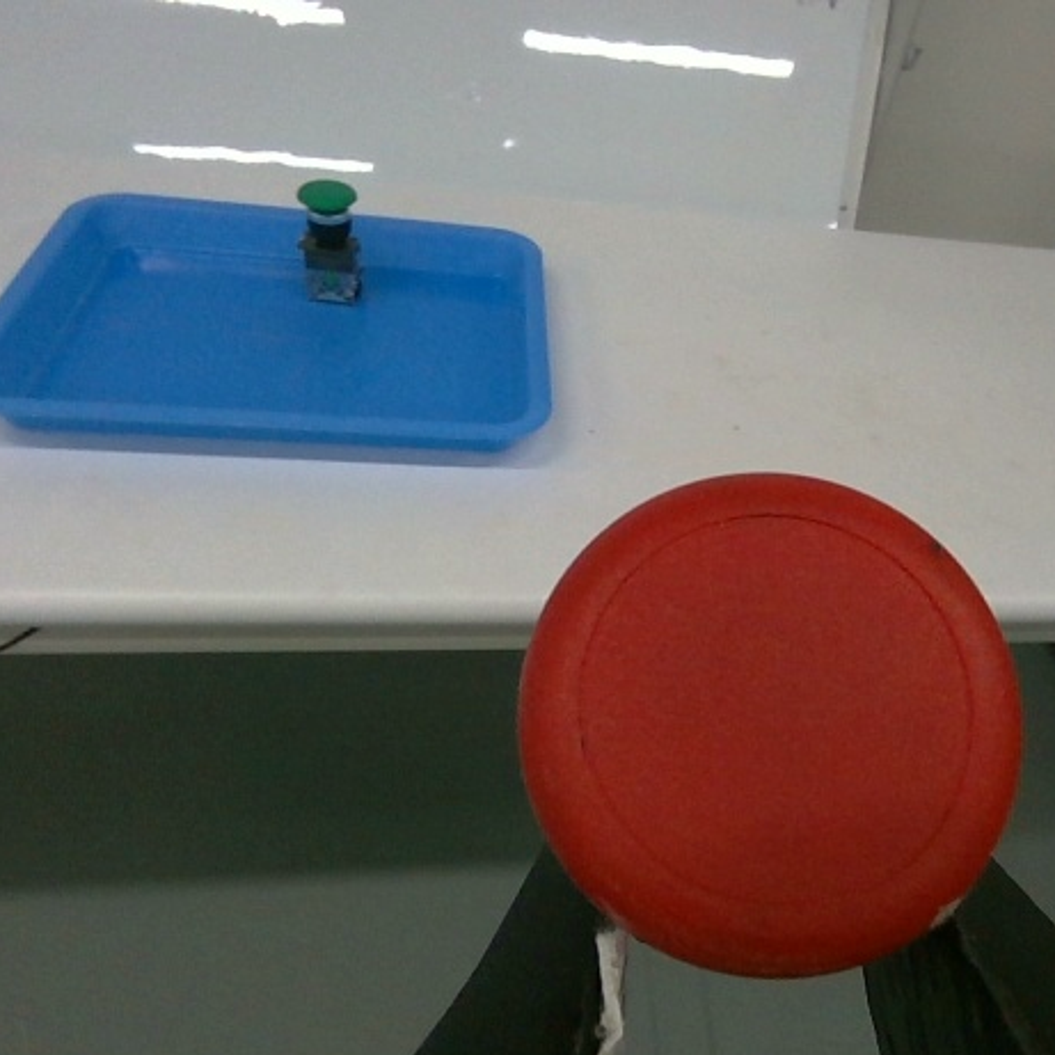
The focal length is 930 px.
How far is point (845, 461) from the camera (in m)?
0.639
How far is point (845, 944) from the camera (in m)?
0.064
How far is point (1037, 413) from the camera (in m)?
0.731
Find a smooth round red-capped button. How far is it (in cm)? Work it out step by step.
Pixel: (770, 715)
Edge pixels: (520, 725), (1019, 725)
Size in pixels = 1019 − 520 = 499 px
Actual size ≈ 3.7 cm
Depth = focal length × actual size / size in pixels = 930 × 3.7 / 499 = 6.9 cm
